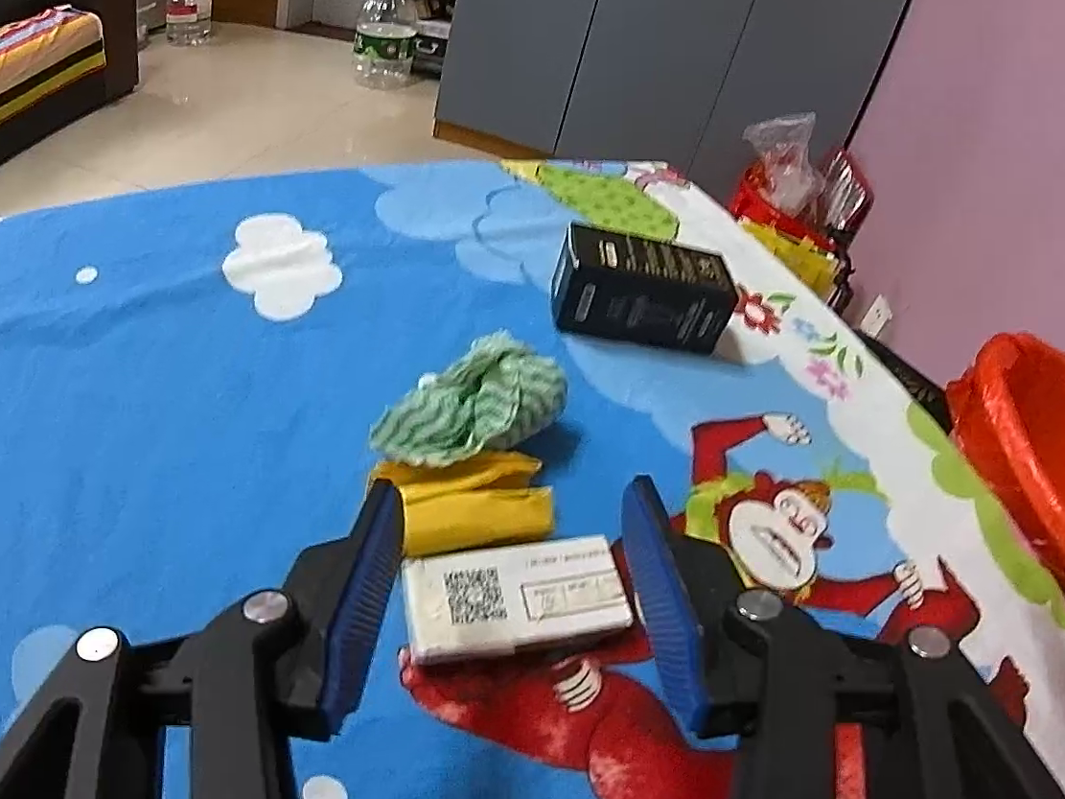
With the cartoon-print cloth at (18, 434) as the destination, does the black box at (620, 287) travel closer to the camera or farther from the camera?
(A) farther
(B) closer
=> B
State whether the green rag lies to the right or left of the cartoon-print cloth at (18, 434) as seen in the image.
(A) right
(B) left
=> A
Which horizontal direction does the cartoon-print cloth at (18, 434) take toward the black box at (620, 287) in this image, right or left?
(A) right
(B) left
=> A
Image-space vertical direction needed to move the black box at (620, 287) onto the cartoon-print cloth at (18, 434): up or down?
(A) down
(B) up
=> A
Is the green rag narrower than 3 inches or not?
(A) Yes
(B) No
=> A
